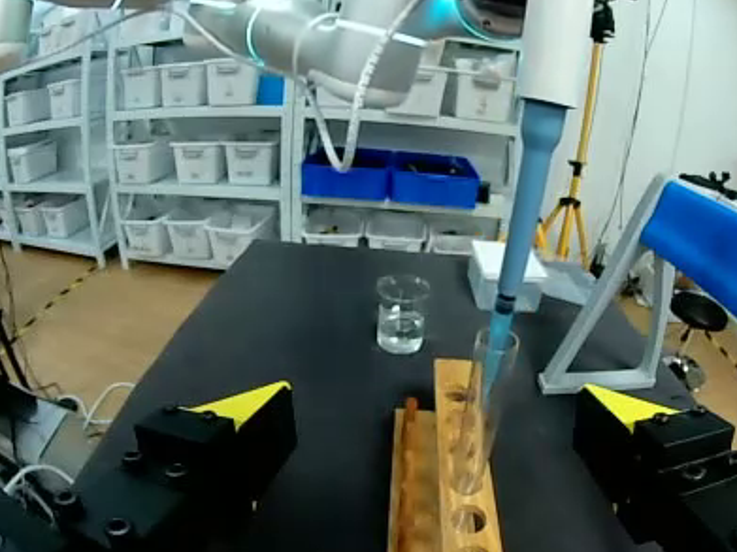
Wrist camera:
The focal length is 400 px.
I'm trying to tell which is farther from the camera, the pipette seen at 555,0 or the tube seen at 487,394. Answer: The tube is deeper.
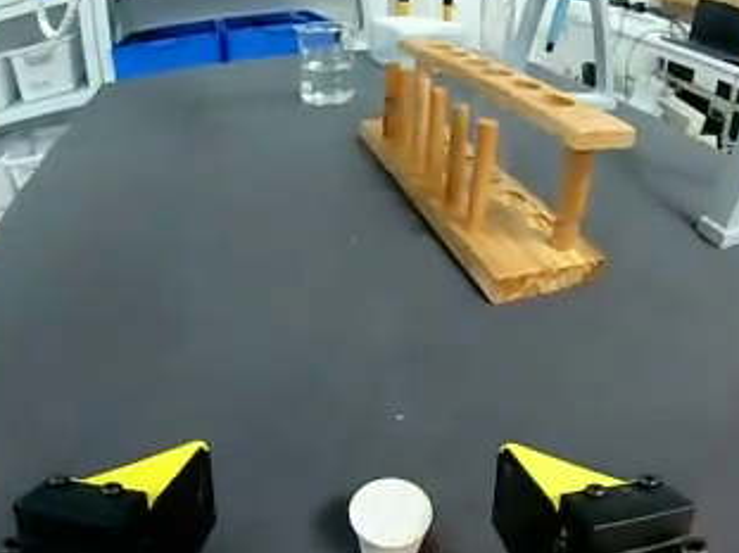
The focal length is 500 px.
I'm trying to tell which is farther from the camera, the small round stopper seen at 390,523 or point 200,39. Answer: Point 200,39 is deeper.
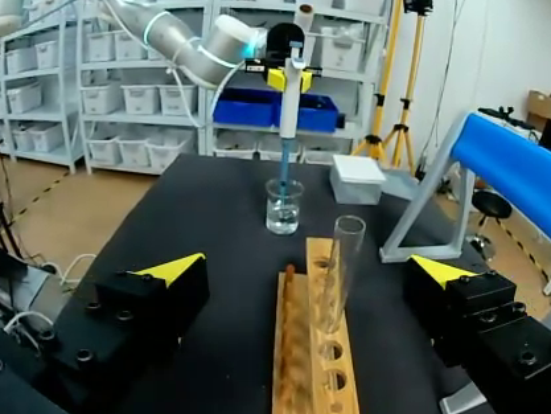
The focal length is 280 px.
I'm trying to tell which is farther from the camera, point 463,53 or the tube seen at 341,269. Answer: Point 463,53 is deeper.
